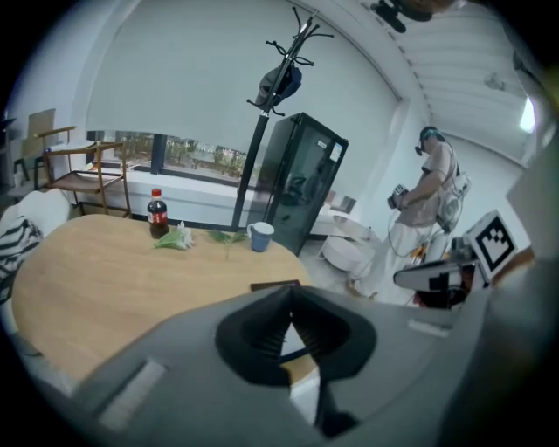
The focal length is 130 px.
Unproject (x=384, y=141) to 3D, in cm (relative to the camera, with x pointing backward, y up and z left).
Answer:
(-148.3, 113.3, -145.6)

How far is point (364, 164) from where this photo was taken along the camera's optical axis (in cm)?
156.2

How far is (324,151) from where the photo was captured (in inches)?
26.72

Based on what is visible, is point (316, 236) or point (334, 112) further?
point (316, 236)

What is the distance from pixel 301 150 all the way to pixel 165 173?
114.6cm

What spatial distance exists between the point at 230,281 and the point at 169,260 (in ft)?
0.567

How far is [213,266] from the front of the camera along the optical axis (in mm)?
322

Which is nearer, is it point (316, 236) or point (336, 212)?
point (316, 236)

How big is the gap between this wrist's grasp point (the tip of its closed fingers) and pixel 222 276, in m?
0.278

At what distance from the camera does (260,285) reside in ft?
1.035

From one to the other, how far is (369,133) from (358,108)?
1.158 ft

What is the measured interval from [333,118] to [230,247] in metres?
1.470

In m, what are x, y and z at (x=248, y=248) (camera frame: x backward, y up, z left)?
(-0.445, -0.102, 0.127)

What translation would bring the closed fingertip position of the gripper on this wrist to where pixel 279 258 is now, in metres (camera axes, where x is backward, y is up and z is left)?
(-0.344, -0.087, 0.028)

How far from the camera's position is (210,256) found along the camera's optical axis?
0.348 metres

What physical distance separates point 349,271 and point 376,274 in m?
0.389

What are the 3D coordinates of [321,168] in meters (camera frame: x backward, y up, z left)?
(-0.726, 0.300, -0.216)

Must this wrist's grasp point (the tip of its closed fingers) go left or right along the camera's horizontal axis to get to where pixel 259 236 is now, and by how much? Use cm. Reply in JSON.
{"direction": "left", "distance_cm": 8.7}

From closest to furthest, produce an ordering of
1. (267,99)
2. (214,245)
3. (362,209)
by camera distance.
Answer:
(214,245) < (267,99) < (362,209)

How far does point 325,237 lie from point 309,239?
0.847ft

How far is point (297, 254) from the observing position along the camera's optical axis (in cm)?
101.2

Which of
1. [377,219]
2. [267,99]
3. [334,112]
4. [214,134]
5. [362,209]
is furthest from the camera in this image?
[362,209]

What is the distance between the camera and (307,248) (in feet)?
4.658

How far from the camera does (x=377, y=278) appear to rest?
79.6cm

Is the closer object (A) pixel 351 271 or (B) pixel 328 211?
(A) pixel 351 271

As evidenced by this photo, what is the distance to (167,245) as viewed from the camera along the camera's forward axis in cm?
29.4

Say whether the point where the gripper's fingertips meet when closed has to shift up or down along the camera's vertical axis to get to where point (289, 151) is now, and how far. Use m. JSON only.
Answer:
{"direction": "up", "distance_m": 0.392}
